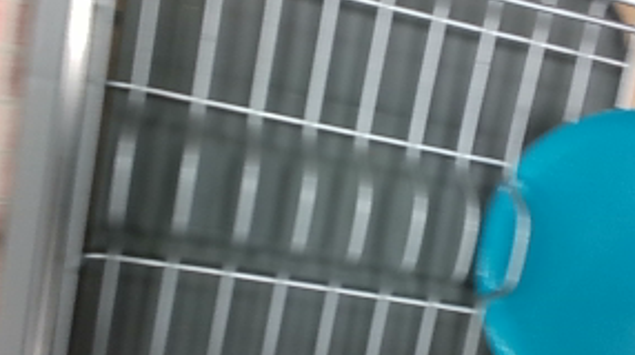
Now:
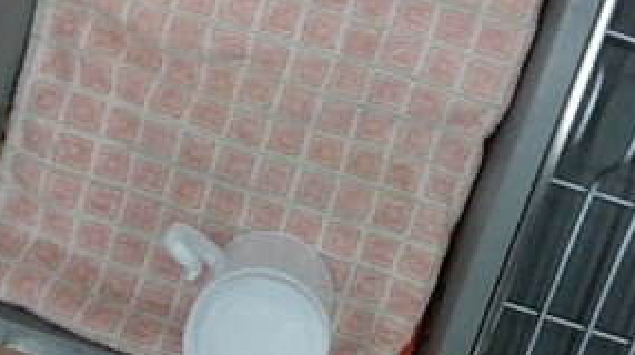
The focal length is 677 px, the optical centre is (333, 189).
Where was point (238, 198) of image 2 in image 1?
out of view
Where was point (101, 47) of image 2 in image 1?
out of view
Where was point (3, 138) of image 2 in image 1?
out of view
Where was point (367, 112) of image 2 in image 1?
out of view
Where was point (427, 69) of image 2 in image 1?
out of view
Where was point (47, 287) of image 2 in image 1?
out of view
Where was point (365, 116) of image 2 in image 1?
out of view
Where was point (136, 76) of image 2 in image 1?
out of view
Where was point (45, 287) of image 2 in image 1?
out of view
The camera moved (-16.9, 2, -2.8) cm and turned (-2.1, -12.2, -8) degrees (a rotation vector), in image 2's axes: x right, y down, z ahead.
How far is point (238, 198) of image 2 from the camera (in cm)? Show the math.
In image 1: out of view, so can't triangulate
Depth by eye ≈ 37.1 cm
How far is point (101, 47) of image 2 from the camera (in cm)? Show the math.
In image 1: out of view, so can't triangulate
Depth by eye ≈ 37.0 cm
